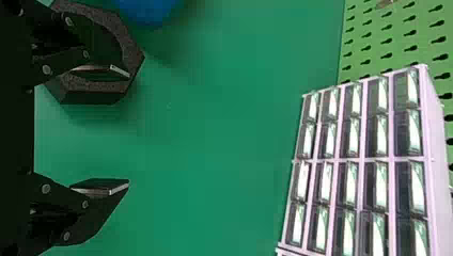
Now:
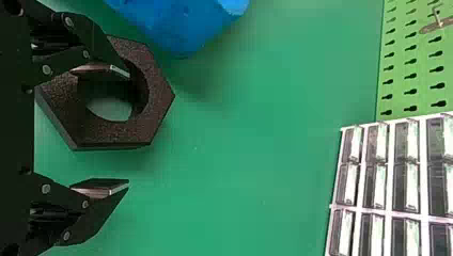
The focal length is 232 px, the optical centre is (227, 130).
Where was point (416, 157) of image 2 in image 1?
[358, 112]
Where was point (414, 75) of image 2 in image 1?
[368, 47]
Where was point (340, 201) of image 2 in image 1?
[300, 155]
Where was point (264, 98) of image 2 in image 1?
[228, 65]
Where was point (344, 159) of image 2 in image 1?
[304, 120]
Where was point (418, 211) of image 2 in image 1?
[357, 155]
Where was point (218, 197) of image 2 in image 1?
[188, 148]
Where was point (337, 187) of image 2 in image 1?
[297, 144]
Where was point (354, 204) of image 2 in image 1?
[311, 157]
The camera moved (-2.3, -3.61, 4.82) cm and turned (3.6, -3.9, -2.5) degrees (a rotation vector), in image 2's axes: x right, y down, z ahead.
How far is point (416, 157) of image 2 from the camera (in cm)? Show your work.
In image 1: (358, 112)
Lens distortion: small
With the camera's turn undone = (358, 112) rotated by (-3.6, 3.9, 2.5) degrees = (380, 132)
Disparity in x = 380 - 416 = -36 px
Pixels from centre = 380 - 227 = 153 px
Depth = (focal length · move right - pixels from centre · move ahead) / disparity = (232 · (-2.3) - 153 · 4.82) / (-36) = (-533.6 - 737.46) / (-36) = -1271.06 / (-36) = 35.3 cm
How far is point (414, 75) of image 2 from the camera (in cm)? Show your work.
In image 1: (368, 47)
Lens distortion: small
With the camera's turn undone = (368, 47) rotated by (-3.6, 3.9, 2.5) degrees = (391, 66)
Disparity in x = 391 - 414 = -23 px
Pixels from centre = 391 - 227 = 164 px
Depth = (focal length · move right - pixels from centre · move ahead) / disparity = (232 · (-2.3) - 164 · 4.82) / (-23) = (-533.6 - 790.48) / (-23) = -1324.08 / (-23) = 57.6 cm
